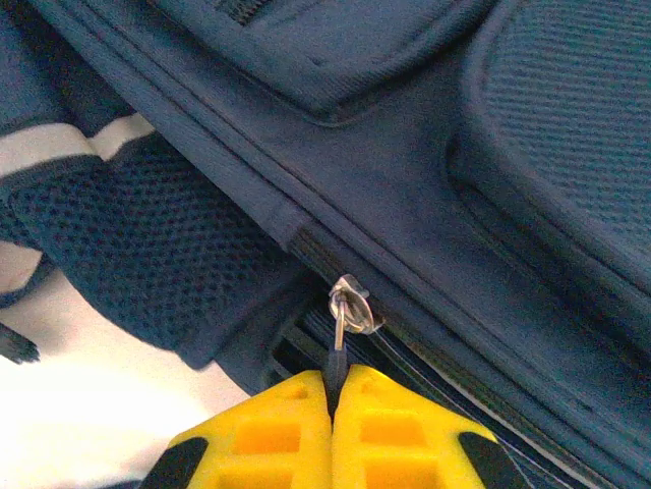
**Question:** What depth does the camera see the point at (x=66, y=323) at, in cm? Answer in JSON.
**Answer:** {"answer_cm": 16.2}

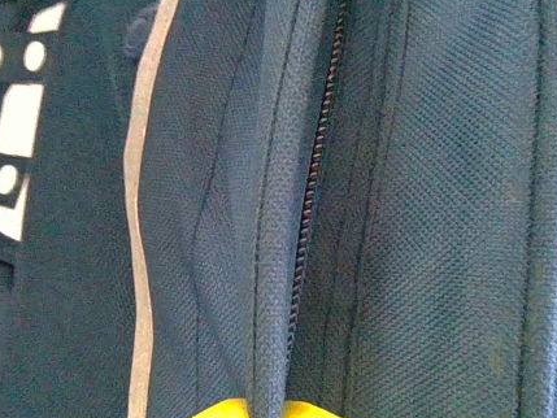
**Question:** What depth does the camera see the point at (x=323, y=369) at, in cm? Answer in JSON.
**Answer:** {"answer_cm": 10.2}

